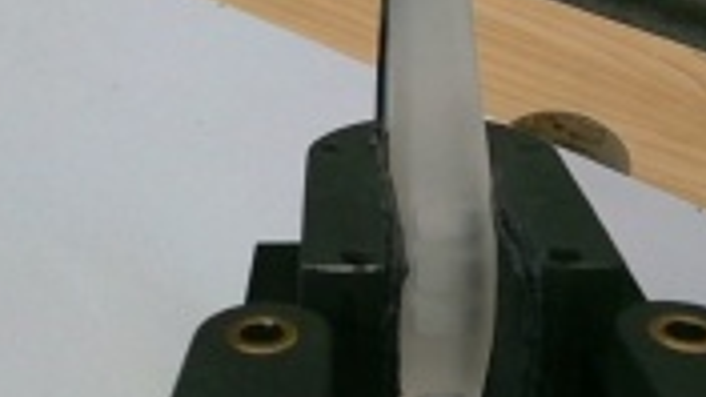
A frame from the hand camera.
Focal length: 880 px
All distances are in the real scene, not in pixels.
> Estimate the distance that separates the spot at <651, 314> and the spot at <647, 114>.
Approx. 27.5 centimetres.
> distance from the spot at <479, 326> to the spot at <38, 374>?
Approx. 19.7 centimetres.
> Which sits closer to the camera, the spot at <286, 50> or the spot at <38, 374>, in this frame?
The spot at <38, 374>.
> Now find how far the spot at <286, 50> is from the spot at <631, 46>.
Approx. 14.2 centimetres.
> I'm trying to tell which is farther from the camera, the spot at <631, 46> or the spot at <479, 326>.
The spot at <631, 46>.
